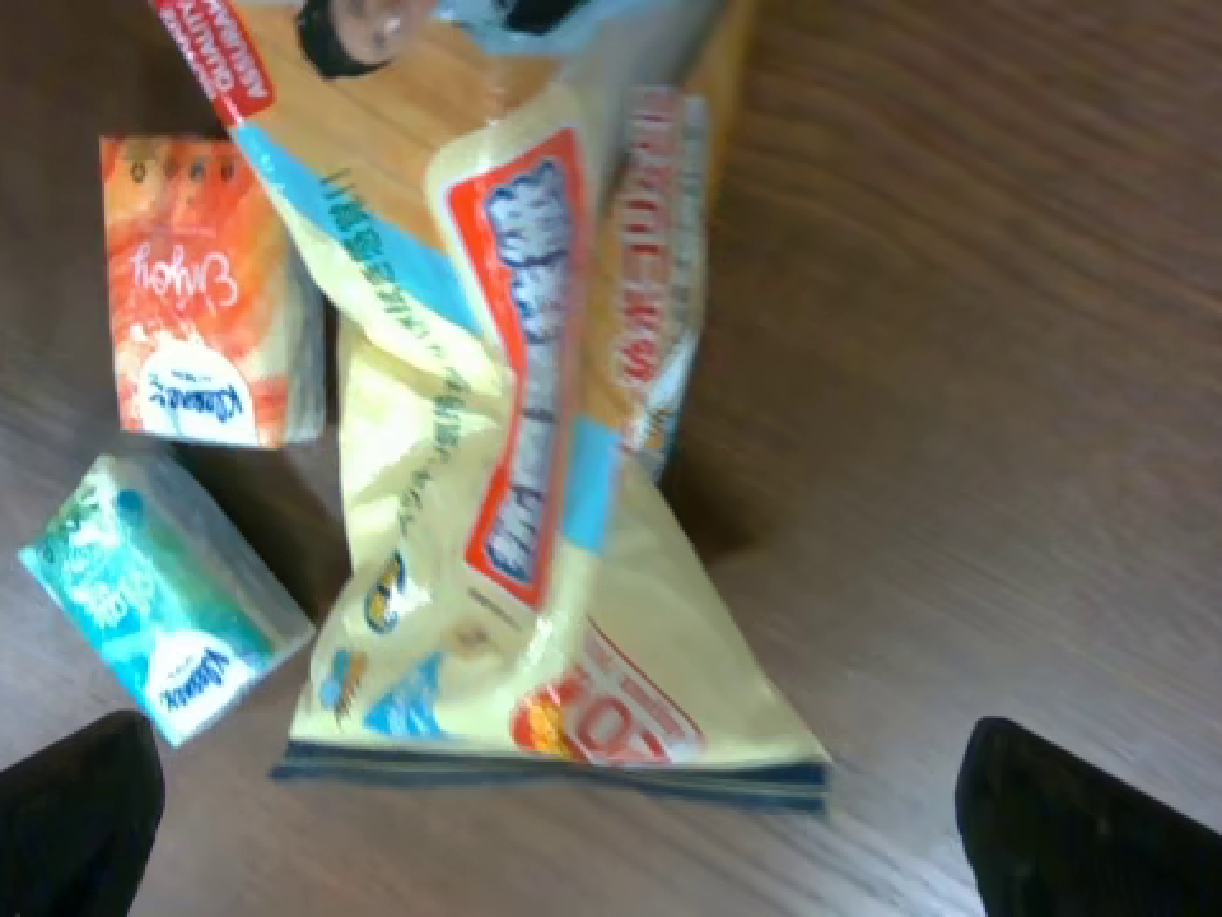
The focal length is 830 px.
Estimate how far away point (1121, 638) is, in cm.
18.7
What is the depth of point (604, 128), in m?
0.141
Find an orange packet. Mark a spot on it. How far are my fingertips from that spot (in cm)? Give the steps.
Where the fingertips would meet: at (553, 759), depth ≈ 9.5 cm
Orange packet: at (215, 296), depth ≈ 20.0 cm
Ahead = object depth - fingertip depth = 20.0 - 9.5 = 10.5 cm
Right of the fingertips ≈ -8.2 cm
Down from the fingertips ≈ -7.3 cm
Distance = √(ahead² + right² + down²) = √(10.5² + (-8.2)² + (-7.3)²) = 15.2 cm
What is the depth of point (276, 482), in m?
0.242
